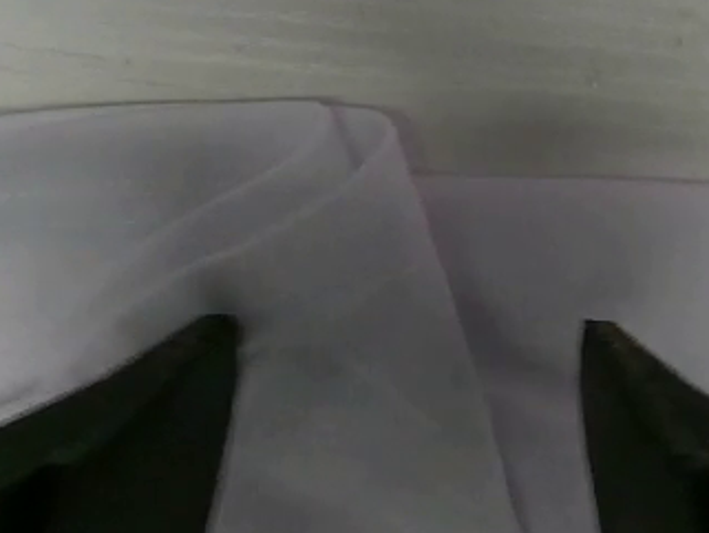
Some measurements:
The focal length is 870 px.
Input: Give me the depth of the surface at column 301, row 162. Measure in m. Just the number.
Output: 0.148
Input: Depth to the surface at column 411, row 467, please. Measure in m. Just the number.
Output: 0.174
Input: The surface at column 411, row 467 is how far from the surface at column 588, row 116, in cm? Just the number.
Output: 7.8
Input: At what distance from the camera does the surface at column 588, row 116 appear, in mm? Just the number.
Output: 139
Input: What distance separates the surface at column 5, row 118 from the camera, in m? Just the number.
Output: 0.150
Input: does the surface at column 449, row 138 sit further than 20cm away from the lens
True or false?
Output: False.
